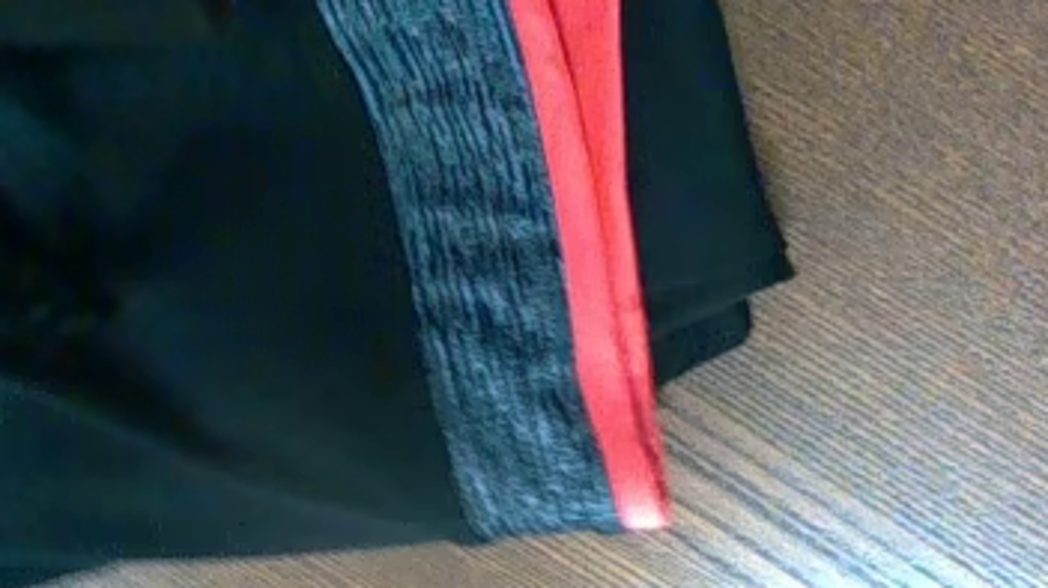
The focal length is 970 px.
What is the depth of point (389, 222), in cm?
22.5
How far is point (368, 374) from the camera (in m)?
0.229
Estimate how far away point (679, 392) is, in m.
0.254
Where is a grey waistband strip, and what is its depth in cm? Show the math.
Location: (413, 7)
Edges: (409, 263), (552, 222)
Apparent size = √((552 - 409)² + (263 - 222)²) = 149 px
True size ≈ 3.5 cm
Depth = focal length · true size / apparent size = 970 · 3.5 / 149 = 22.8 cm
